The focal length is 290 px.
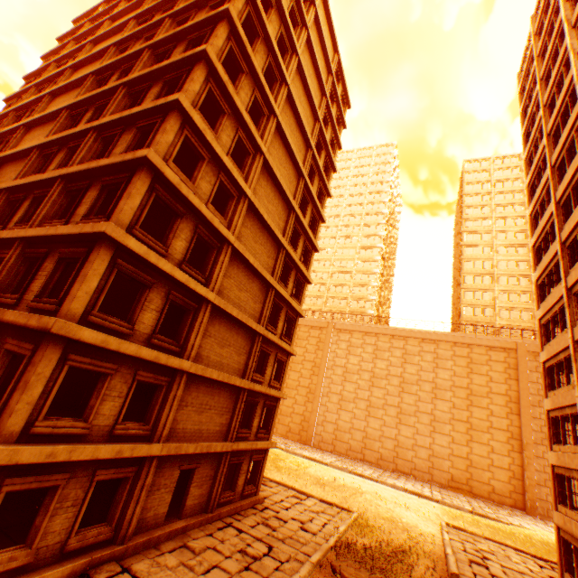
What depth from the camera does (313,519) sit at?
56.9 ft

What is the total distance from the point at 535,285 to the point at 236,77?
24.4 meters

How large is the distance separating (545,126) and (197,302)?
2688 centimetres

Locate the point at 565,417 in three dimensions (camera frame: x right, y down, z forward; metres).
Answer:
(15.24, 7.09, 15.91)

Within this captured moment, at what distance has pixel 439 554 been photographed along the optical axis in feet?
52.7

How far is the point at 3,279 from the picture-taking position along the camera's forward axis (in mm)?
10461

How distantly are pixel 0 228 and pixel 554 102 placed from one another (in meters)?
35.4

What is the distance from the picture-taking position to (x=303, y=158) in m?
22.0

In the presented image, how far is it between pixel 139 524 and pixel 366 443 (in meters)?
34.2

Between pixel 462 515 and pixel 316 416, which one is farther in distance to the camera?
pixel 316 416

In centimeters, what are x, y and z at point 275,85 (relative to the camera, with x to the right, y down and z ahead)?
(-81, -1254, 1780)

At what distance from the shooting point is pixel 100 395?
9047 mm

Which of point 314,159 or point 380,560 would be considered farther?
point 314,159

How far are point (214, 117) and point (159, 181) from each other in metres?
6.40

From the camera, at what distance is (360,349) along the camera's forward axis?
4406 centimetres

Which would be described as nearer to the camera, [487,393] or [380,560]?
[380,560]

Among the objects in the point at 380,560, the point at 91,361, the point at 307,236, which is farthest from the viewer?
the point at 307,236

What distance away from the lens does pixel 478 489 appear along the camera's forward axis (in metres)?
32.4

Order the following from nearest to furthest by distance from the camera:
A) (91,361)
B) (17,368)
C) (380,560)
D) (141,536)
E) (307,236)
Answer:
(91,361) < (141,536) < (380,560) < (17,368) < (307,236)

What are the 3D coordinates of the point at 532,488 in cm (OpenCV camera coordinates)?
(2581, 2111, 3064)

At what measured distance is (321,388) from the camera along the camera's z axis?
43500 millimetres

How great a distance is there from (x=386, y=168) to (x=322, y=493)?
223ft

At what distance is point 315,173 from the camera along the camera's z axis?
24.0 metres
